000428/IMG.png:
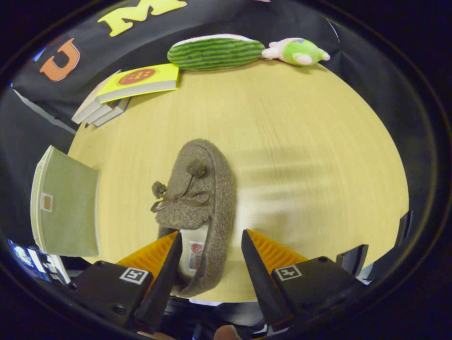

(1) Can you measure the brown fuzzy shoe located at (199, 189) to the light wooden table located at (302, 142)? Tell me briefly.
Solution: Roughly 19.8 centimeters.
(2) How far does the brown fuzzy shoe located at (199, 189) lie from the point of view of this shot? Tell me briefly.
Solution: Somewhere near 17.4 centimeters.
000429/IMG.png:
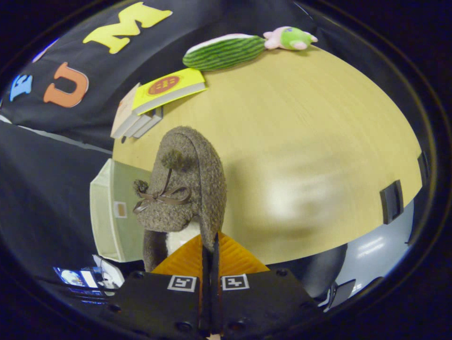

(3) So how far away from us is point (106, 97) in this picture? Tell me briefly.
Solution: I'd say 51.2 centimeters.
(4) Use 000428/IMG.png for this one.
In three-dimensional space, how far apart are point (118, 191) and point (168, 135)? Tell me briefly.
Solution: About 19.5 centimeters, straight-line.
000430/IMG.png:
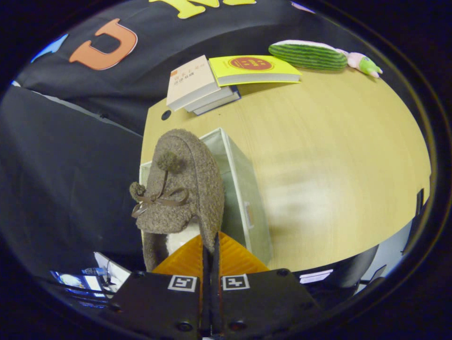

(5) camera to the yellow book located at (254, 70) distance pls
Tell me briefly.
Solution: I'd estimate 34.4 centimeters.
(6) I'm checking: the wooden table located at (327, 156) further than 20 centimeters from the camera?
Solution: Yes.
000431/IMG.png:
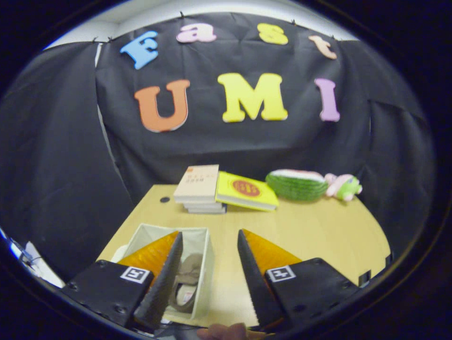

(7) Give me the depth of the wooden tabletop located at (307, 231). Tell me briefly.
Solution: Roughly 45.5 centimeters from the viewpoint.
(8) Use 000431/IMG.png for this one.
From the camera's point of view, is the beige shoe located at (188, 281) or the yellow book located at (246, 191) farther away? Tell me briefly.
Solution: It would be the yellow book.
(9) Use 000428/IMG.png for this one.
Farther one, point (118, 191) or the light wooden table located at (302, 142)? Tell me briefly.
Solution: Looks like point (118, 191).
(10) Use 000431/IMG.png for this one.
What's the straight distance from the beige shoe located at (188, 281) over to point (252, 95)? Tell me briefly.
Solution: Around 85.3 centimeters, point to point.
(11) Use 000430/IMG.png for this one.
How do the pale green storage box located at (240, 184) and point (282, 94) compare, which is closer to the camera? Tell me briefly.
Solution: The pale green storage box located at (240, 184), by the look of it.
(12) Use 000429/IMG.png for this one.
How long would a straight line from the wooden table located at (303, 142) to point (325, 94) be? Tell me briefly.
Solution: roughly 16.4 centimeters
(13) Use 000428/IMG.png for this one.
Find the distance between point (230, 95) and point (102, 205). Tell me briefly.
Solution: It comes to 44.1 centimeters.
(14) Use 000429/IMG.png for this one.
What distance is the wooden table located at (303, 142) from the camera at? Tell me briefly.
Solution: Close to 28.6 centimeters.
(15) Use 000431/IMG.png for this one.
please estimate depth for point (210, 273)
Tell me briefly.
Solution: Close to 29.6 centimeters.
